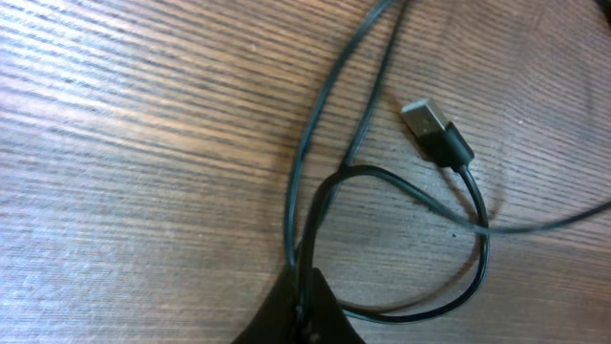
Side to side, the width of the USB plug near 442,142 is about 1.4 centimeters.
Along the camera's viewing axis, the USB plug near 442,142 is 11.5 centimeters out.
